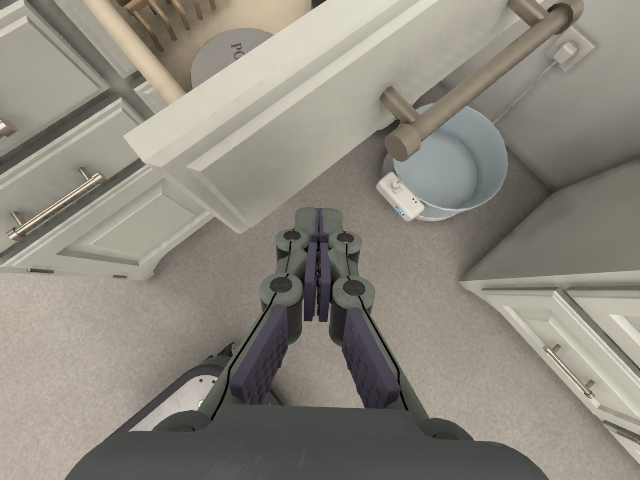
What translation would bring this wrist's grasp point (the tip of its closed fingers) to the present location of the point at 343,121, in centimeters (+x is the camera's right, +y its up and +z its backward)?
(1.4, 6.7, -1.3)

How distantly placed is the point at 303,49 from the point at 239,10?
161 mm

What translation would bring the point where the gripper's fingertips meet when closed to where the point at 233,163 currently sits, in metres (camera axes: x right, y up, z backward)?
(-0.035, 0.032, 0.027)

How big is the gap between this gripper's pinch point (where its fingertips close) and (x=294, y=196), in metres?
0.903

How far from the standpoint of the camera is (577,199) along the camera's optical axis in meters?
0.838

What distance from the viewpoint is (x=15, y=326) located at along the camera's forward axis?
914mm

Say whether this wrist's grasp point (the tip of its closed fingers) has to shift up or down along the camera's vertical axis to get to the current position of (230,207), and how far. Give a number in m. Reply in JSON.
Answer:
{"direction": "up", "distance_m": 0.018}

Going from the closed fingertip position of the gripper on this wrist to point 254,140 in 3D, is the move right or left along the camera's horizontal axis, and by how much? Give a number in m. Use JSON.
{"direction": "left", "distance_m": 0.025}

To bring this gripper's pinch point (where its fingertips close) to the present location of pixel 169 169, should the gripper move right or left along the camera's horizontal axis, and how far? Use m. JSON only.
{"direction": "left", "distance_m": 0.052}

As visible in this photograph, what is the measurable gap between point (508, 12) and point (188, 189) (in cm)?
25.3

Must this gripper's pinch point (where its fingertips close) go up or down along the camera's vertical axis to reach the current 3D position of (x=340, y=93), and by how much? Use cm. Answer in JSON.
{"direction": "up", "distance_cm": 6.9}

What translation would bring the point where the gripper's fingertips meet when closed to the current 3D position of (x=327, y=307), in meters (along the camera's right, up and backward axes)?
(0.004, -0.025, 0.035)

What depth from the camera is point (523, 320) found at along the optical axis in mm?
785

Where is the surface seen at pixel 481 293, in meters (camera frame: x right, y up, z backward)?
(0.535, -0.177, -0.902)

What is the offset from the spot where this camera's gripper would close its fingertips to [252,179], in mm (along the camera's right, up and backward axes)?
(-33, 31, 5)

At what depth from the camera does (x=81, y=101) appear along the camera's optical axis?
358 millimetres

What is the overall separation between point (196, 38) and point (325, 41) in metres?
0.157

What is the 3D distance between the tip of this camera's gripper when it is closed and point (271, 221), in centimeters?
88.4

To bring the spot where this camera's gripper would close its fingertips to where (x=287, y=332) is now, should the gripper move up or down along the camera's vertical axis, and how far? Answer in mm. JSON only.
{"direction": "down", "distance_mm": 31}

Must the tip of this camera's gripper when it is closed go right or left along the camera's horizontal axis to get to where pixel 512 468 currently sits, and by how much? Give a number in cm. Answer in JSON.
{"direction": "right", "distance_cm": 3.1}
